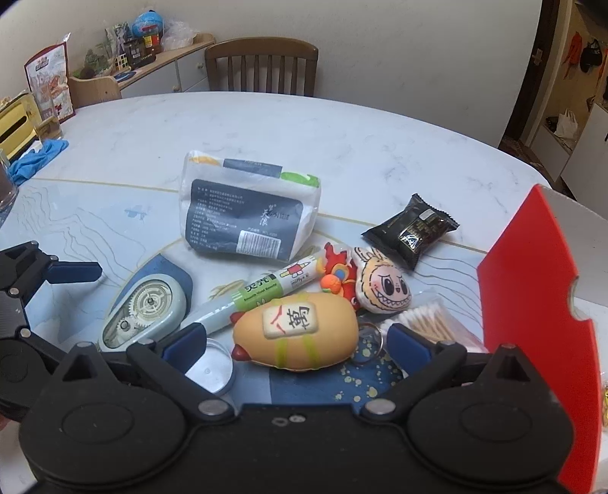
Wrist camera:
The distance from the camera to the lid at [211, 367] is 0.177 m.
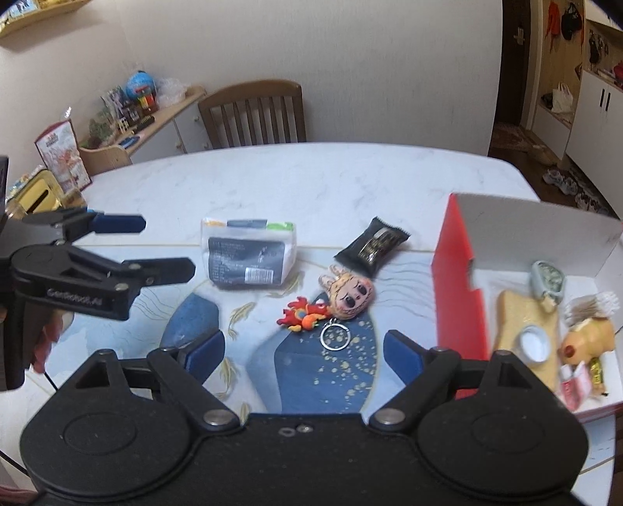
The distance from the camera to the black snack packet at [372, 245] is 0.329 m.
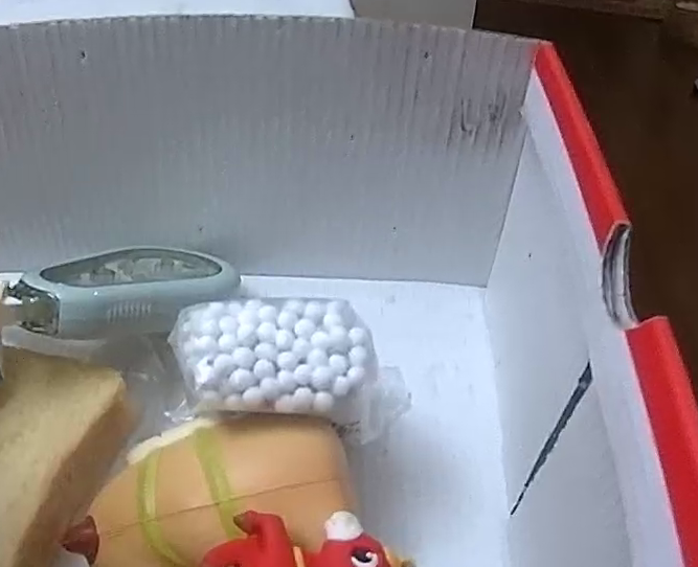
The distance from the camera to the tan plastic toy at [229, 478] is 0.176 m.
